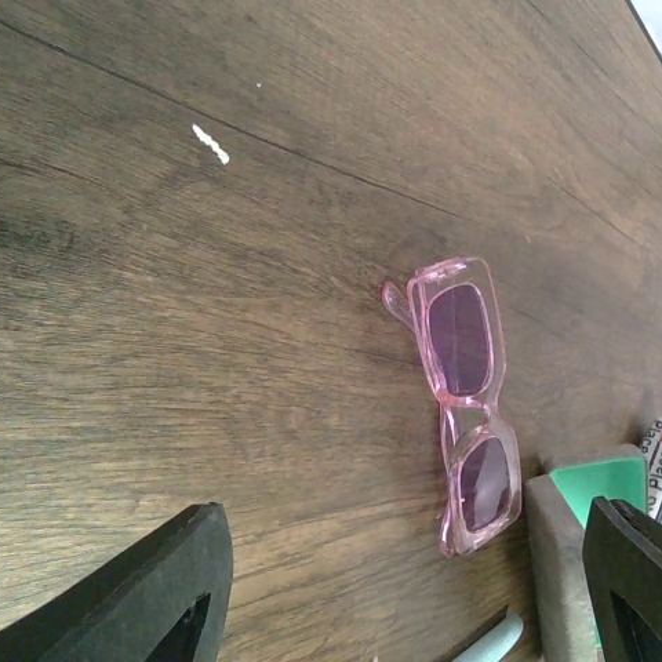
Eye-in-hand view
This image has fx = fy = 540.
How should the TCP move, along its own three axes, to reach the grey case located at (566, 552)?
0.082 meters to the right; 0.147 meters down; 0.134 meters forward

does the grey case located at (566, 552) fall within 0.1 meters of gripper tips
nope

